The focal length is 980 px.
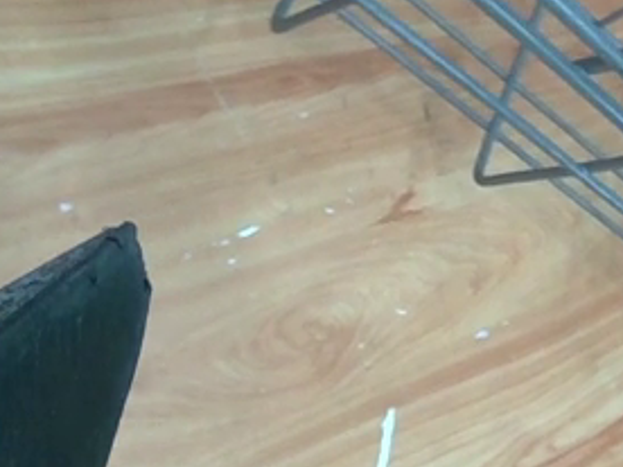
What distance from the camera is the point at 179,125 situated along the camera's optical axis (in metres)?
0.37

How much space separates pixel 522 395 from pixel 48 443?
0.36 meters

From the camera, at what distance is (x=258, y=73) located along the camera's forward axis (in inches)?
15.28

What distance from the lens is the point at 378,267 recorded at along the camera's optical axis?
16.25 inches

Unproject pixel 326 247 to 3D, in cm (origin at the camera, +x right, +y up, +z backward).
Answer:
(0.7, -0.5, -39.9)

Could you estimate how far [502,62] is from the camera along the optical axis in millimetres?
459

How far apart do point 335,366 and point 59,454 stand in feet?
0.92

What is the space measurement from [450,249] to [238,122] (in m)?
0.12

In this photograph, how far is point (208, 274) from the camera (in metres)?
0.37

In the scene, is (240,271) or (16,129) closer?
(16,129)

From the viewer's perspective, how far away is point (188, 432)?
0.36 metres

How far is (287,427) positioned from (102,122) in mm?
134

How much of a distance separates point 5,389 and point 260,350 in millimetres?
277

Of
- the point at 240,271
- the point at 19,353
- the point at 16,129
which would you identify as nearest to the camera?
the point at 19,353

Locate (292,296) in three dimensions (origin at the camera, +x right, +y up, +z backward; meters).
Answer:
(-0.006, -0.024, -0.390)

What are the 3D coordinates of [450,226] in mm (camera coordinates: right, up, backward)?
(63, 3, -436)

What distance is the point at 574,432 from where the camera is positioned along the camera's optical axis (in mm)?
468

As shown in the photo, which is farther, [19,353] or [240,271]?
[240,271]

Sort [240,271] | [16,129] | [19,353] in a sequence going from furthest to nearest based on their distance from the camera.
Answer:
[240,271] > [16,129] > [19,353]

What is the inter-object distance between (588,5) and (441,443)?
0.24 m

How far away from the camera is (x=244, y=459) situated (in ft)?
1.23

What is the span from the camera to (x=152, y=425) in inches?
14.05
